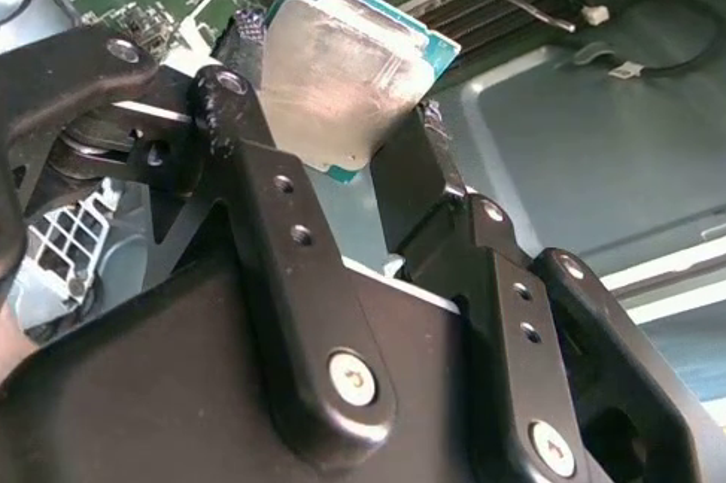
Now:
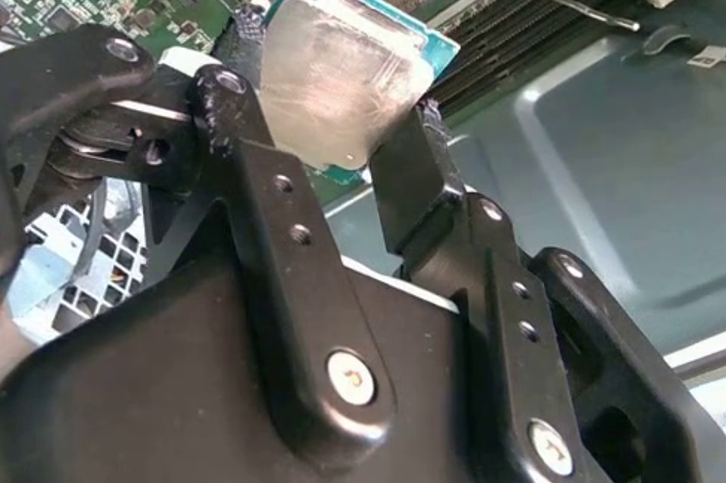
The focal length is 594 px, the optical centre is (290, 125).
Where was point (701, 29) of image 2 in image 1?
[624, 48]
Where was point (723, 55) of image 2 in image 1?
[637, 71]
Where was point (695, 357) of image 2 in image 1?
hidden
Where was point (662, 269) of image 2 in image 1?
[564, 234]
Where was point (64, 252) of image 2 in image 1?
hidden
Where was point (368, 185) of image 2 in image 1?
hidden
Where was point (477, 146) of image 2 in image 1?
hidden
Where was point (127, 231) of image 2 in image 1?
hidden
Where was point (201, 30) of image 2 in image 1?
out of view
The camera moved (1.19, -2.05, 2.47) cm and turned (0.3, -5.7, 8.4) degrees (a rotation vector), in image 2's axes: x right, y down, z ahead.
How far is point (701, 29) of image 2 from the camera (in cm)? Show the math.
In image 1: (624, 48)
Lens distortion: small
Without the rotation = (624, 48) rotated by (-0.3, 5.7, -8.4) degrees = (690, -9)
Disparity in y = -9 - 29 = -38 px
Pixels from centre = -9 - 125 = -134 px
Depth = (focal length * move down - pixels from centre * move ahead) / disparity = (594 * (-2.05) - (-134) * 2.47) / (-38) = (-1217.7 - (-330.98)) / (-38) = -886.72 / (-38) = 23.3 cm
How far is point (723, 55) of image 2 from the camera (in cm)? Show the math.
In image 1: (637, 71)
Lens distortion: small
Without the rotation = (637, 71) rotated by (-0.3, 5.7, -8.4) degrees = (708, 13)
Disparity in y = 13 - 55 = -42 px
Pixels from centre = 13 - 125 = -112 px
Depth = (focal length * move down - pixels from centre * move ahead) / disparity = (594 * (-2.05) - (-112) * 2.47) / (-42) = (-1217.7 - (-276.64)) / (-42) = -941.06 / (-42) = 22.4 cm
